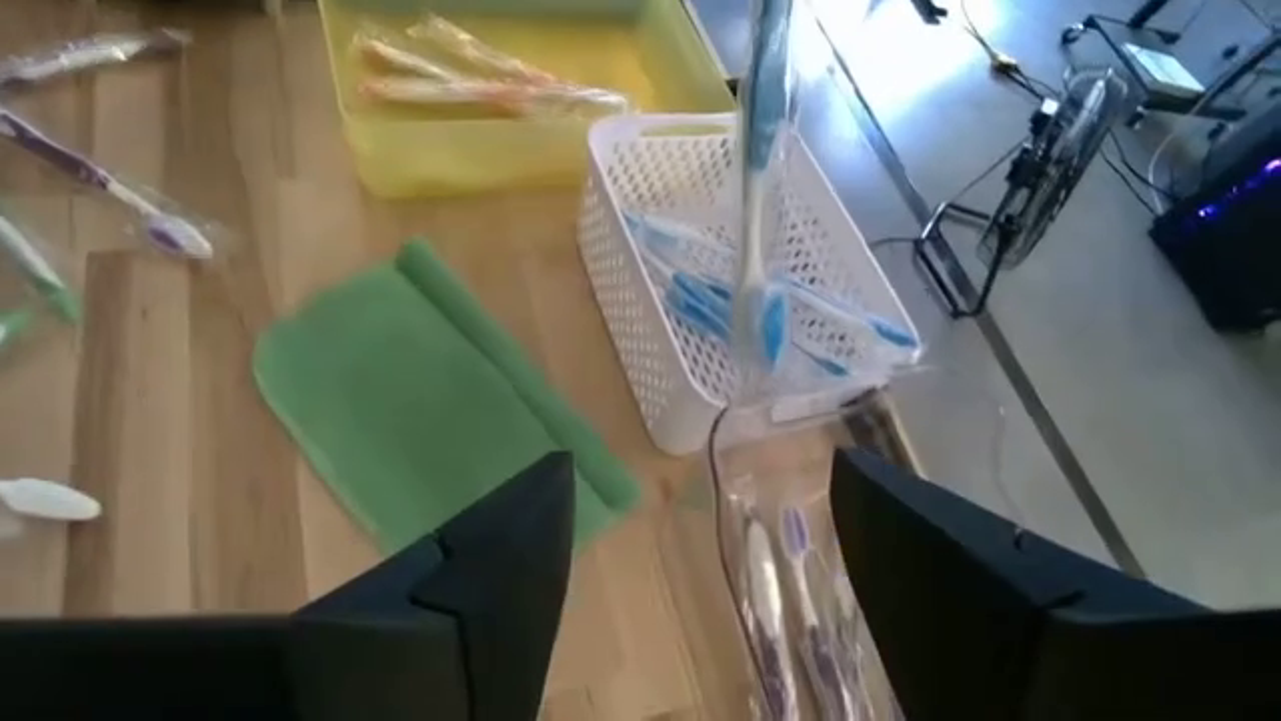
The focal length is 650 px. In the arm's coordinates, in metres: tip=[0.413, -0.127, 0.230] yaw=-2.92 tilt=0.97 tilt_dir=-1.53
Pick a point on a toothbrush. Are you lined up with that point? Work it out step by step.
Toothbrush: at (175, 233)
Going straight down, the gripper lands at: (544, 672)
Gap right in the image ≈ -0.219 m
Gap up in the image ≈ 0.198 m
Image right, in the arm's axes = (cos(yaw), sin(yaw)) = (cos(-2.92), sin(-2.92)) = (-0.976, -0.220)
Image up, in the arm's axes = (-sin(yaw), cos(yaw)) = (0.220, -0.976)
Move = gap right * image right + gap up * image up = -0.219 * (-0.976, -0.220) + 0.198 * (0.220, -0.976) = (0.257, -0.145) m
New position = tip + move = (0.413, -0.127) + (0.257, -0.145) = (0.670, -0.272) m
Length of the move = sqrt(0.257^2 + (-0.145)^2) = 0.295 m
Lined up (within 0.02 m)? 0.295 >= 0.02, so no
